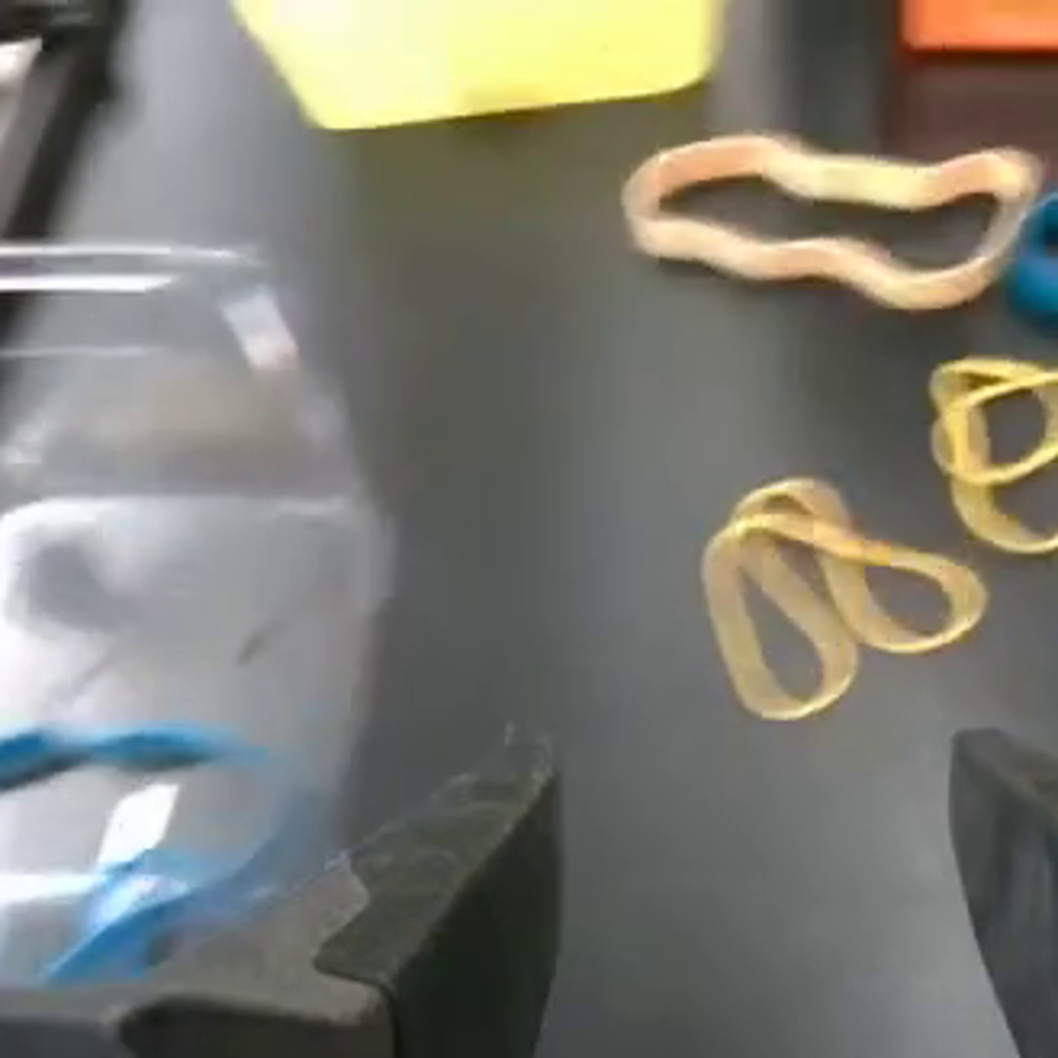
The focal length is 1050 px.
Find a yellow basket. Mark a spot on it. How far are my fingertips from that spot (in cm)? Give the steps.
Where the fingertips would meet: pixel (765, 771), depth ≈ 11.0 cm
Yellow basket: pixel (390, 62), depth ≈ 41.3 cm
Ahead = object depth − fingertip depth = 41.3 − 11.0 = 30.3 cm
Right of the fingertips ≈ -12.1 cm
Down from the fingertips ≈ -22.9 cm
Total distance = √(ahead² + right² + down²) = √(30.3² + (-12.1)² + (-22.9)²) = 39.9 cm
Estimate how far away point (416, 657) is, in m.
0.33
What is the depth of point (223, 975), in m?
0.06
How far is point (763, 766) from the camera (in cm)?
30.5
